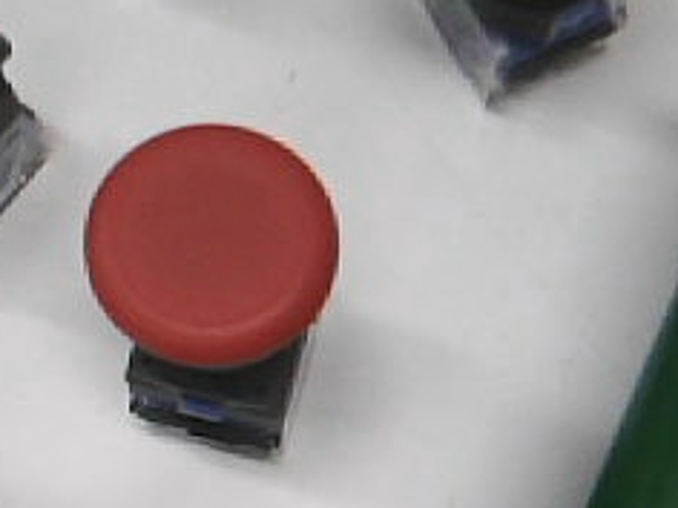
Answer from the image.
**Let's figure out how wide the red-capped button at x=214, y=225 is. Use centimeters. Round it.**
4 cm

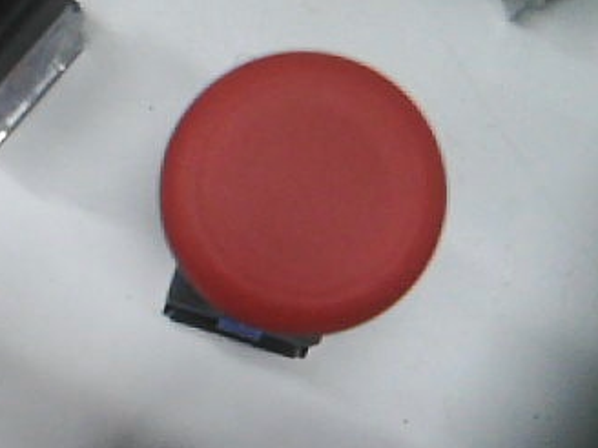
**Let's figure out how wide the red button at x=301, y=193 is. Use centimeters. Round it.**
4 cm

